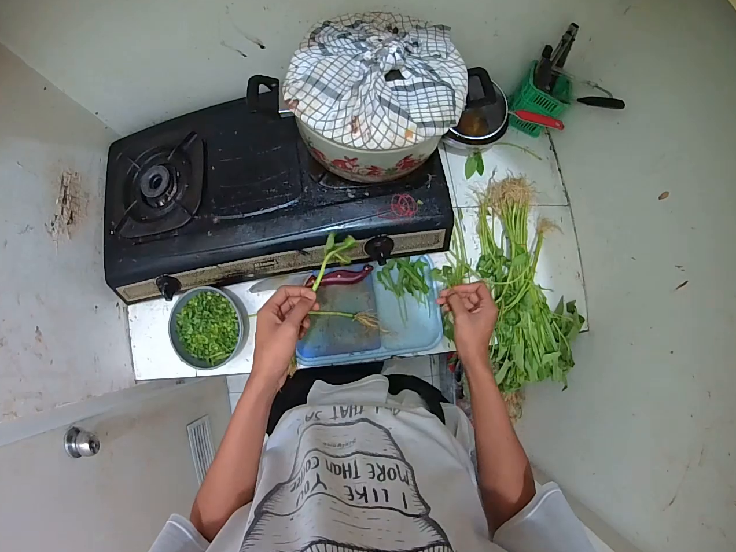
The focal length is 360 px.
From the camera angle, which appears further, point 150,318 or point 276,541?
point 150,318

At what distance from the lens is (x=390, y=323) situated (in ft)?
2.313

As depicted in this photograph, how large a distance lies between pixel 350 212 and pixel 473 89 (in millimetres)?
303

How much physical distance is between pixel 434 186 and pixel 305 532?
1.869 ft

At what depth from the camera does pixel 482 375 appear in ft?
1.641

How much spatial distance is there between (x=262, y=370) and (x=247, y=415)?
0.062 metres

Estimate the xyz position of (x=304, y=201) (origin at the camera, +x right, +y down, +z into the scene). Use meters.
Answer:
(-0.110, -0.134, 0.618)

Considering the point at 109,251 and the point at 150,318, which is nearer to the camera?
the point at 109,251

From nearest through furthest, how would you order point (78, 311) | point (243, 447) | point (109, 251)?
point (243, 447), point (78, 311), point (109, 251)

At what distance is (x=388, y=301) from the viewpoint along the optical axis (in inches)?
28.06

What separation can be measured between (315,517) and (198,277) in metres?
0.531

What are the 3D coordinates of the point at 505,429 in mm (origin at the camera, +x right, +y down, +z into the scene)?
(199, 211, 444)

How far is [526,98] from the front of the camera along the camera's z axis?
68.8 centimetres

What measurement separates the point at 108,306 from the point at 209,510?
527 millimetres

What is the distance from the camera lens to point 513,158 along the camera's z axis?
0.785m

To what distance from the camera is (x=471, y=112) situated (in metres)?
0.744

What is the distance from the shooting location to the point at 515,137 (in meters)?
0.798

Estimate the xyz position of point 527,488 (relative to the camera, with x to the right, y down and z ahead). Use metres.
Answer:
(0.223, 0.278, 0.384)

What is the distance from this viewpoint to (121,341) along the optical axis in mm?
656

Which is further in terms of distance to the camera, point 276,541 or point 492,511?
point 492,511

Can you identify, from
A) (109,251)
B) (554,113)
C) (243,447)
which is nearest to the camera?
(243,447)

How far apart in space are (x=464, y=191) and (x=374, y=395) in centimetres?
49.3

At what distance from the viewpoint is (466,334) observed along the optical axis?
52.8 centimetres
